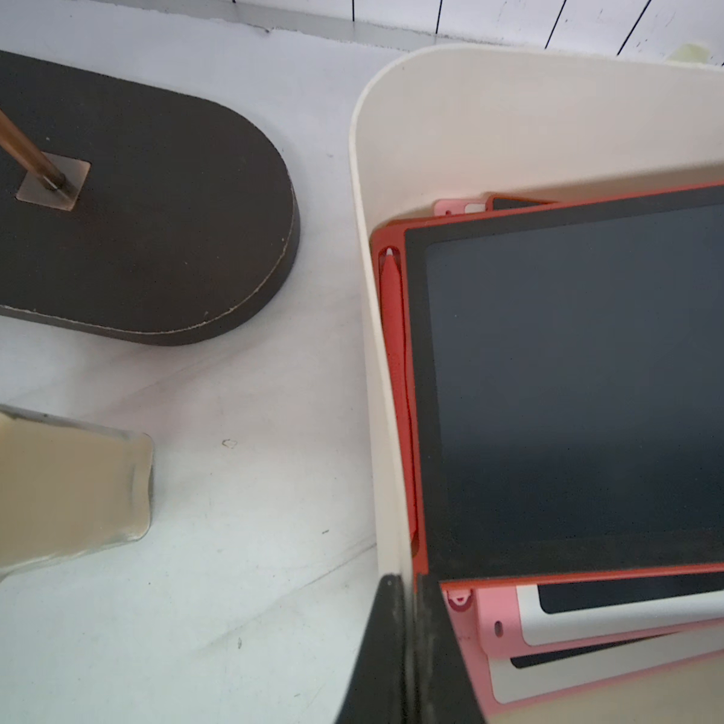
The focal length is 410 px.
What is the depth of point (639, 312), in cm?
15.0
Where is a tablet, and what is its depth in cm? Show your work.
Pixel: (675, 370)
Opposite edges: (657, 194), (706, 569)
Apparent size = sqrt((706 - 657)**2 + (569 - 194)**2) = 378 px
True size ~ 13.1 cm
Depth = focal length * true size / apparent size = 410 * 13.1 / 378 = 14.2 cm
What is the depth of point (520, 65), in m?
0.144
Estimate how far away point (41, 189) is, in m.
0.184
